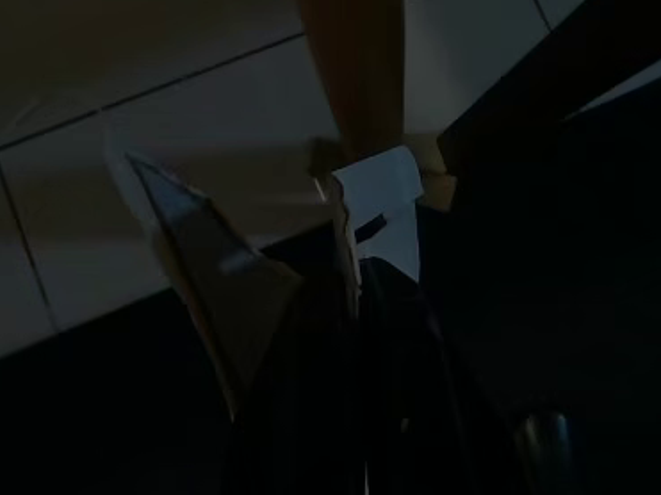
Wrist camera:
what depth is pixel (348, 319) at I'd say 9.3 centimetres.
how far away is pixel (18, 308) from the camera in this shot It's 68.3 centimetres away.
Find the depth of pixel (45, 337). 68.2 centimetres or so.
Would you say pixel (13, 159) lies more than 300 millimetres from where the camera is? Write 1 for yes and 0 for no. 1
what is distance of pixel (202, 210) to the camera Pixel (202, 210) sits about 13.6 centimetres away.
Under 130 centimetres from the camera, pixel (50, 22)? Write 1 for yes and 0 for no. 1
